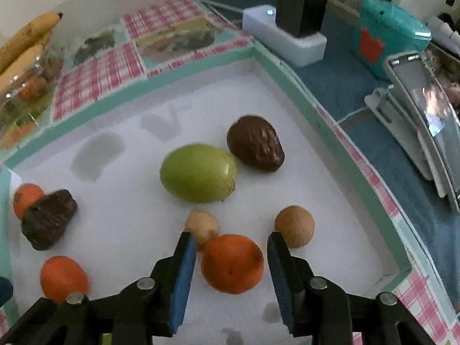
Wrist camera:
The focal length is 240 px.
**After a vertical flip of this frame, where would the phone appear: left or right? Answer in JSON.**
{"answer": "right"}

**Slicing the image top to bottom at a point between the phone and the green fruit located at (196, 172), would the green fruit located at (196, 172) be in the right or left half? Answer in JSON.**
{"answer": "left"}

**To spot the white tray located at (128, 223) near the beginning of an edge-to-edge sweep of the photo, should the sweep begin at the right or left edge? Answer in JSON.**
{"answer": "left"}

